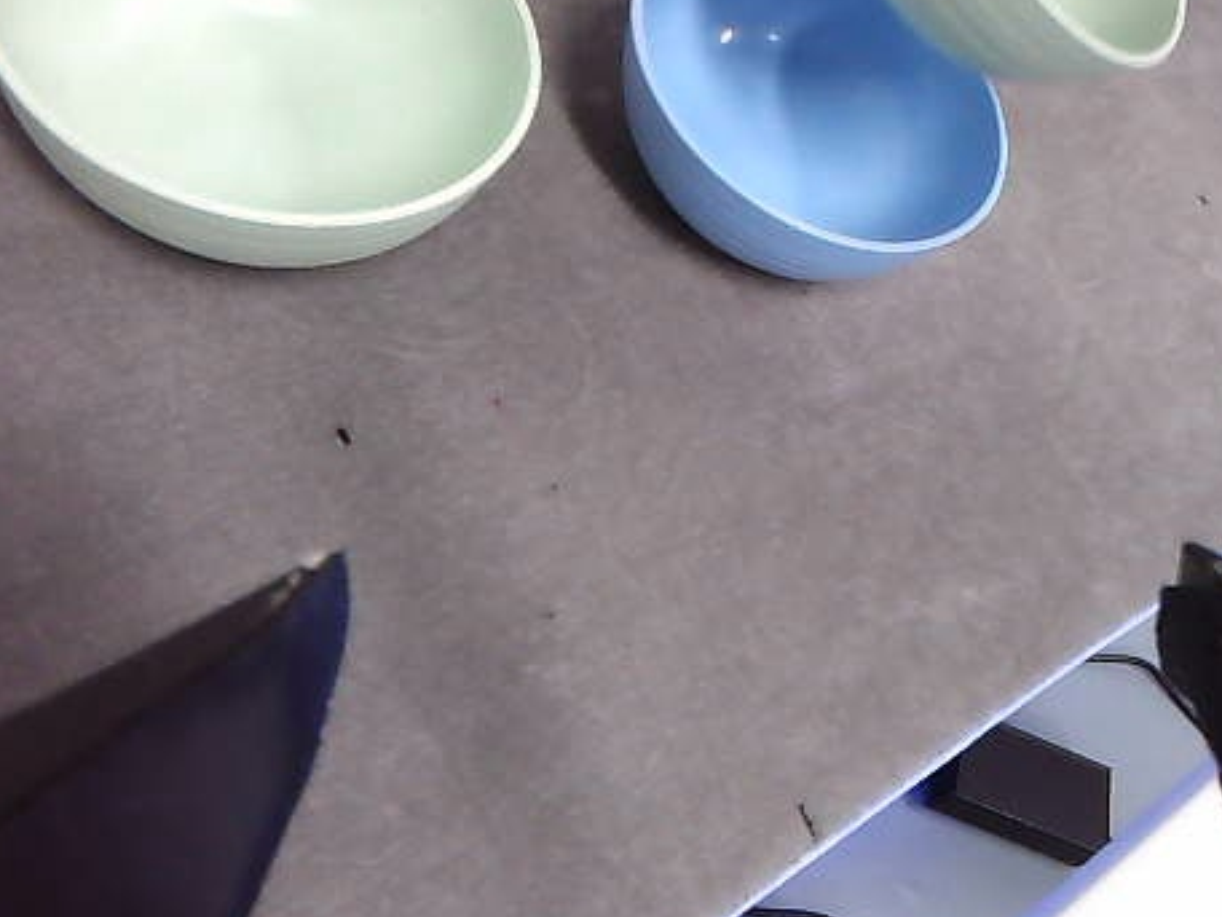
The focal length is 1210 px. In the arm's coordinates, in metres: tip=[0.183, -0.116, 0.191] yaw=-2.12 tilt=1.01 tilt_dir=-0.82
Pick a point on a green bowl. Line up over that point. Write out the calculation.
Green bowl: pixel (250, 36)
Where the gripper would land: (430, 902)
Error right in the picture ≈ -0.091 m
Error up in the picture ≈ 0.231 m
Picture right, in the arm's axes = (cos(yaw), sin(yaw)) = (cos(-2.12), sin(-2.12)) = (-0.522, -0.853)
Picture up, in the arm's axes = (-sin(yaw), cos(yaw)) = (0.853, -0.522)
Move = error right × picture right + error up × picture up = -0.091 × (-0.522, -0.853) + 0.231 × (0.853, -0.522) = (0.245, -0.043) m
Goal = tip + move = (0.183, -0.116) + (0.245, -0.043) = (0.428, -0.159) m
Distance to move = √(0.245² + (-0.043)²) = 0.249 m
Already lined up (within 0.02 m)? 0.249 ≥ 0.02, so no
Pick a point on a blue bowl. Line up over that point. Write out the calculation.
Blue bowl: pixel (816, 140)
Where the gripper would land: (430, 902)
Error right in the picture ≈ 0.101 m
Error up in the picture ≈ 0.266 m
Picture right, in the arm's axes = (cos(yaw), sin(yaw)) = (cos(-2.12), sin(-2.12)) = (-0.522, -0.853)
Picture up, in the arm's axes = (-sin(yaw), cos(yaw)) = (0.853, -0.522)
Move = error right × picture right + error up × picture up = 0.101 × (-0.522, -0.853) + 0.266 × (0.853, -0.522) = (0.174, -0.225) m
Goal = tip + move = (0.183, -0.116) + (0.174, -0.225) = (0.357, -0.341) m
Distance to move = √(0.174² + (-0.225)²) = 0.284 m
Already lined up (within 0.02 m)? 0.284 ≥ 0.02, so no
